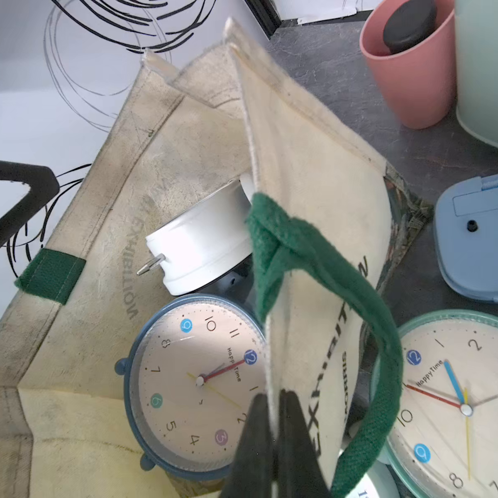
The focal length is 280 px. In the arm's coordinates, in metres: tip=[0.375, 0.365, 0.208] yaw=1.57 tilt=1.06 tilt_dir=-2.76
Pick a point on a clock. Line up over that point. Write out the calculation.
Clock: pixel (191, 370)
Going straight down, the gripper lands at: (313, 406)
Gap right in the picture: about -0.124 m
Gap up in the picture: about 0.022 m
Picture right, in the arm's axes = (cos(yaw), sin(yaw)) = (cos(1.57), sin(1.57)) = (0.001, 1.000)
Picture up, in the arm's axes = (-sin(yaw), cos(yaw)) = (-1.000, 0.001)
Move = gap right * picture right + gap up * picture up = -0.124 * (0.001, 1.000) + 0.022 * (-1.000, 0.001) = (-0.022, -0.124) m
Goal = tip + move = (0.375, 0.365) + (-0.022, -0.124) = (0.353, 0.241) m
Length of the move = sqrt((-0.022)^2 + (-0.124)^2) = 0.126 m
Lined up to begin with (within 0.02 m)? 0.126 >= 0.02, so no
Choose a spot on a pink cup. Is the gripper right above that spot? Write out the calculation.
Pink cup: pixel (415, 75)
Going straight down, the gripper lands at: (313, 406)
Gap right in the picture: about 0.078 m
Gap up in the picture: about 0.234 m
Picture right, in the arm's axes = (cos(yaw), sin(yaw)) = (cos(1.57), sin(1.57)) = (0.001, 1.000)
Picture up, in the arm's axes = (-sin(yaw), cos(yaw)) = (-1.000, 0.001)
Move = gap right * picture right + gap up * picture up = 0.078 * (0.001, 1.000) + 0.234 * (-1.000, 0.001) = (-0.234, 0.078) m
Goal = tip + move = (0.375, 0.365) + (-0.234, 0.078) = (0.141, 0.443) m
Length of the move = sqrt((-0.234)^2 + 0.078^2) = 0.247 m
Lined up (within 0.02 m)? 0.247 >= 0.02, so no
